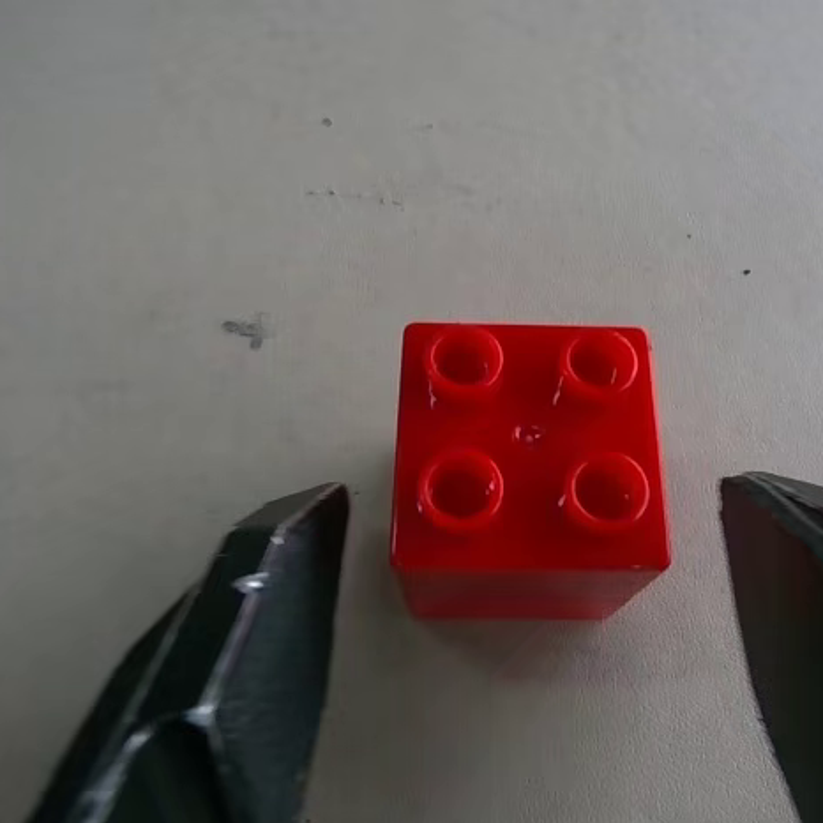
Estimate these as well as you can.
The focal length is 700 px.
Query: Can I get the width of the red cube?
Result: 3 cm
